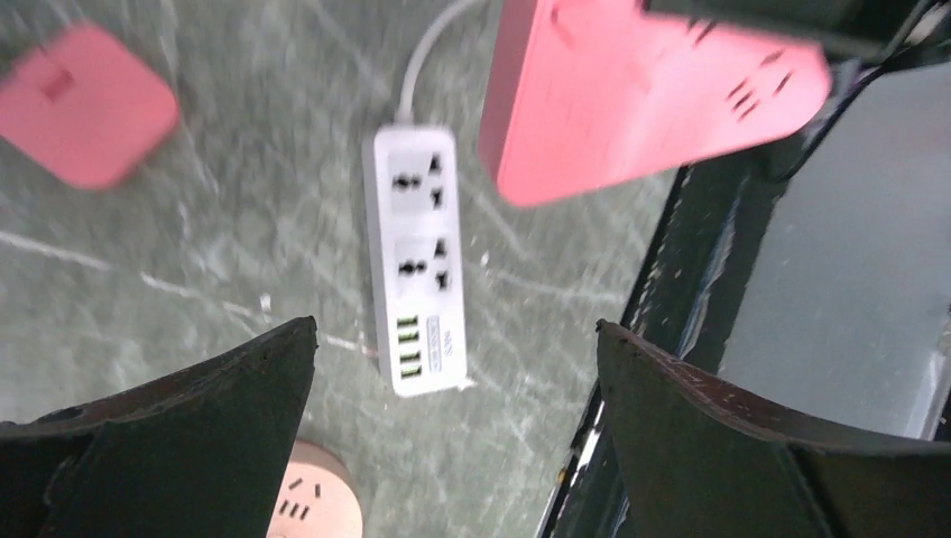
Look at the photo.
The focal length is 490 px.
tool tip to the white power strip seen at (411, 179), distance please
I'd put it at 0.150m.
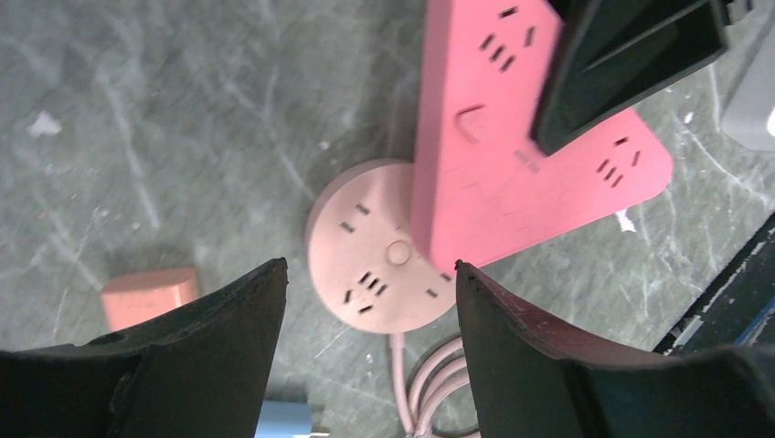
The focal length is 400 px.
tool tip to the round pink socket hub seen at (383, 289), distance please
I'd put it at 0.079m.
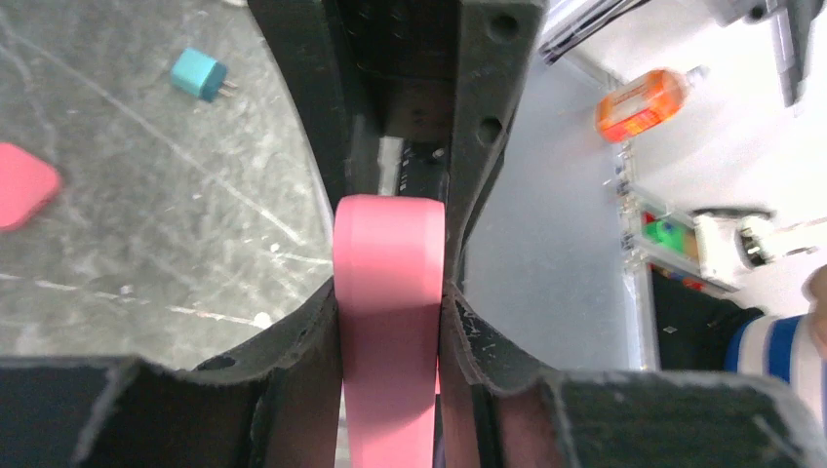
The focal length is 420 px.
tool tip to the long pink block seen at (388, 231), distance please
I'd put it at 0.040m.
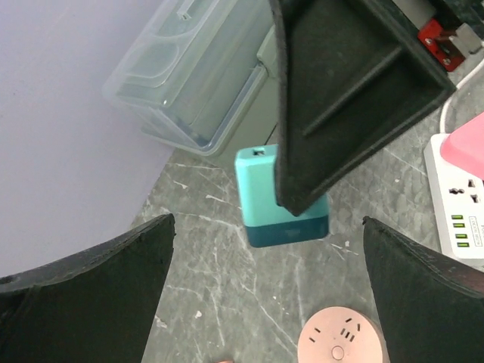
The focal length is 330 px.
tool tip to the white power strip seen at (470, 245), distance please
I'd put it at 0.290m.
